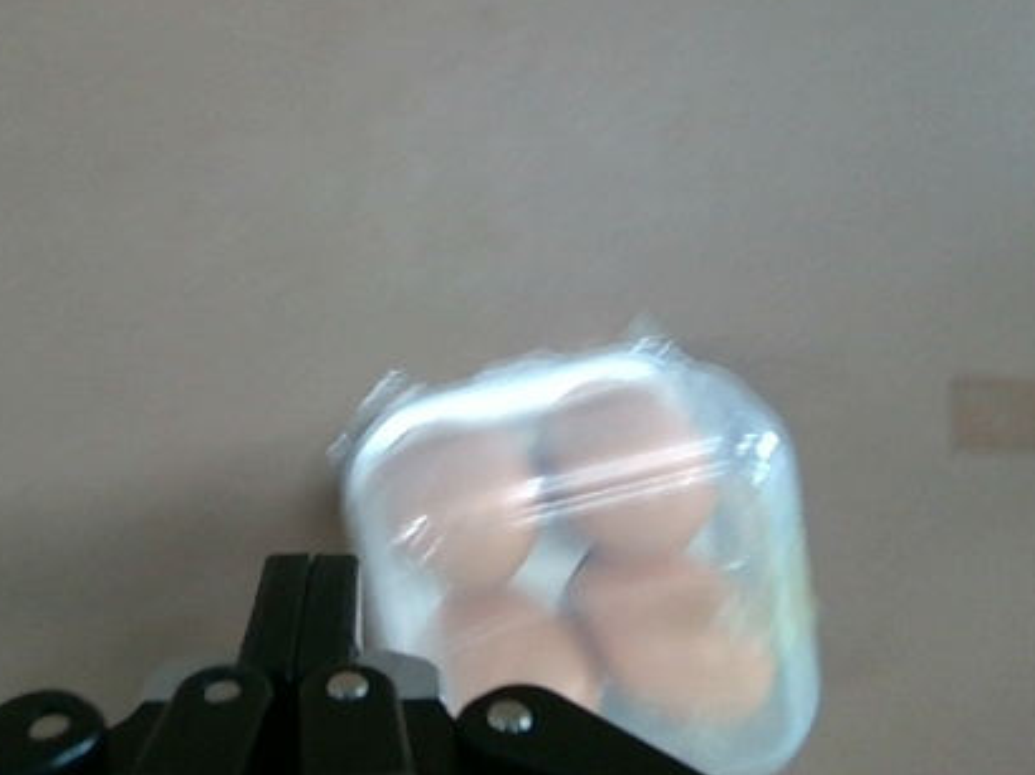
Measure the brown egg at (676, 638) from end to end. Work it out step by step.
Physical span: about 5.2 cm
Endpoints: (632, 563), (724, 719)
Span in the image = sqrt((724 - 632)^2 + (719 - 563)^2) = 181 px
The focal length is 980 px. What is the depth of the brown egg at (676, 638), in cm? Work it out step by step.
Distance = focal length * physical span / span in the image = 980 * 5.2 / 181 = 28.2 cm
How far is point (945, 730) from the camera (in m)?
0.29
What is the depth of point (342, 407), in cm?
28.6
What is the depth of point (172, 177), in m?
0.29
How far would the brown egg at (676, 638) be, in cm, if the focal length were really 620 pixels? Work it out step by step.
Distance = focal length * physical span / span in the image = 620 * 5.2 / 181 = 17.8 cm
